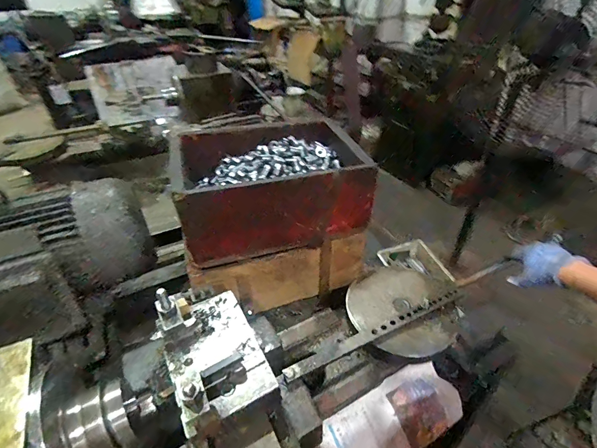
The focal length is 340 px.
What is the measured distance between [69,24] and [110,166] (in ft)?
5.666

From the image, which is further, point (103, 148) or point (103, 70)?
point (103, 70)

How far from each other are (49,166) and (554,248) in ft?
4.459

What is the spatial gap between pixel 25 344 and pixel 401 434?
1.695 ft

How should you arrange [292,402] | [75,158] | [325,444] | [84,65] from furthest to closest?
[84,65] > [75,158] > [325,444] > [292,402]

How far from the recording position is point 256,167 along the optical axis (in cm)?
70.9

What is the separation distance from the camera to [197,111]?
4.192 ft

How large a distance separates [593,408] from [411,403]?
38.3cm

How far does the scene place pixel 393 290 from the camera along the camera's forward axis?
60.8 centimetres

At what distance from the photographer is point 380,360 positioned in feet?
1.790

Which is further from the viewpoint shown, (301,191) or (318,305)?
(318,305)

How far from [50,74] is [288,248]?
98.95 inches

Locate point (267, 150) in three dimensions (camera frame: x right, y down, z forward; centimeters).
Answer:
(-6.3, -15.7, 73.8)

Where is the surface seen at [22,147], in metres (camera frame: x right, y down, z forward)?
(-0.840, -0.234, 1.131)

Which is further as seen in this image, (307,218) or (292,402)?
(307,218)

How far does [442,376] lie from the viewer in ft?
1.989

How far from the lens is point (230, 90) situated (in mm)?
1292

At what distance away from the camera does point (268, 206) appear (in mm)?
595

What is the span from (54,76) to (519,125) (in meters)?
2.746

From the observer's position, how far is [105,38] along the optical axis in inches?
94.29

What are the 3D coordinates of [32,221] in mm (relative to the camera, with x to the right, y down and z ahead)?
(-423, -4, 589)

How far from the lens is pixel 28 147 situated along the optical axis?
1132 millimetres

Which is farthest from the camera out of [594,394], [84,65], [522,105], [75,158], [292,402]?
[84,65]
